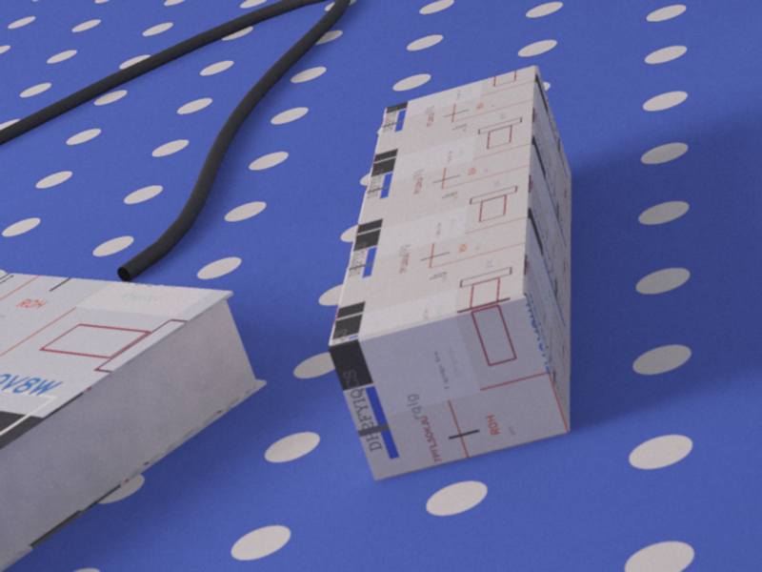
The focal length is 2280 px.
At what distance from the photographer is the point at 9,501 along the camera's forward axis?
1.936 ft

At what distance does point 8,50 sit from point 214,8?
125 mm

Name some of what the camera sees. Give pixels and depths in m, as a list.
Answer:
- box (459, 279): 0.565 m

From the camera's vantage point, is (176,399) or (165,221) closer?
(176,399)

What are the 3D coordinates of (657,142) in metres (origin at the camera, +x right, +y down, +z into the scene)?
(0.088, -0.046, 0.726)

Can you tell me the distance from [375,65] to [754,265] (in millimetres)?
326

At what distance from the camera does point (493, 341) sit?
548mm

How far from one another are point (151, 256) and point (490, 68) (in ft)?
0.54

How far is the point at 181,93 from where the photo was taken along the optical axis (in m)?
0.97

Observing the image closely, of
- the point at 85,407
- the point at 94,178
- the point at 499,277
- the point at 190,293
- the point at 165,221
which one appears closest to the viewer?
the point at 499,277

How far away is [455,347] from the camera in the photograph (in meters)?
0.55

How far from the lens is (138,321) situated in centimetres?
63.7

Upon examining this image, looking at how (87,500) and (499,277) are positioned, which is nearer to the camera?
(499,277)

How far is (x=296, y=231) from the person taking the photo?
2.488 ft

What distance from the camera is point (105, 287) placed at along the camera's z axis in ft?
2.21

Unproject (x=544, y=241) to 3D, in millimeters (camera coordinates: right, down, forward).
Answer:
(43, -12, 607)

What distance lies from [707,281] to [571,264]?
0.05 meters

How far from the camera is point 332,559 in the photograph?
21.11 inches
